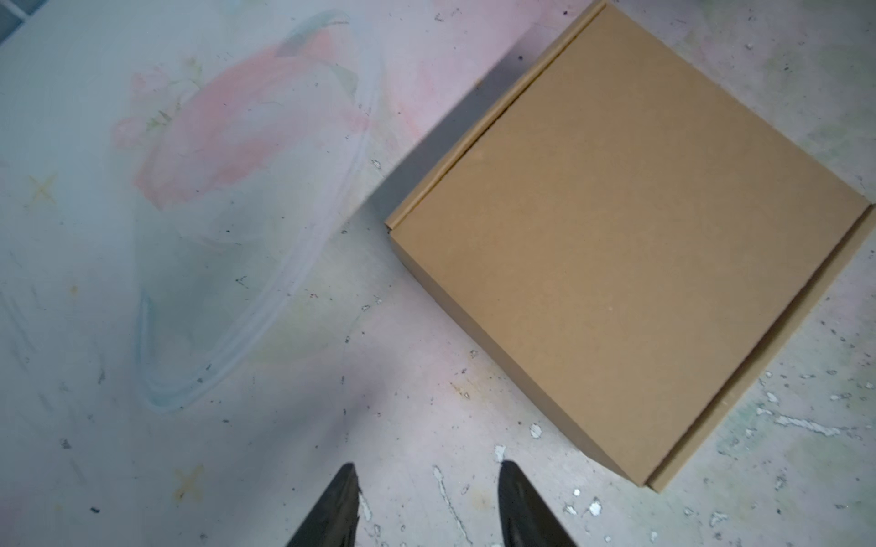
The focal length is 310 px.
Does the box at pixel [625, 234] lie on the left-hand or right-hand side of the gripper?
right
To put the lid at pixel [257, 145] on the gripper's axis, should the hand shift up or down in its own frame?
up
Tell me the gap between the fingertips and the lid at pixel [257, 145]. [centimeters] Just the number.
22.2
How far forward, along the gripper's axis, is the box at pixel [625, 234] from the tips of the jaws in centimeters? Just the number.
6.9
